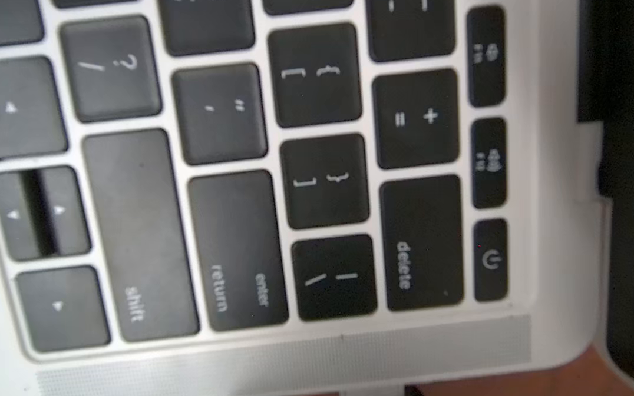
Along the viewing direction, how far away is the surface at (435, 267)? It's about 8.1 cm away.
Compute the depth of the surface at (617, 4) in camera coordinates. Roughly 7.2 cm from the viewpoint.
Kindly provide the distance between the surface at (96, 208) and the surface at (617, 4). Straight line: 10.7 cm.
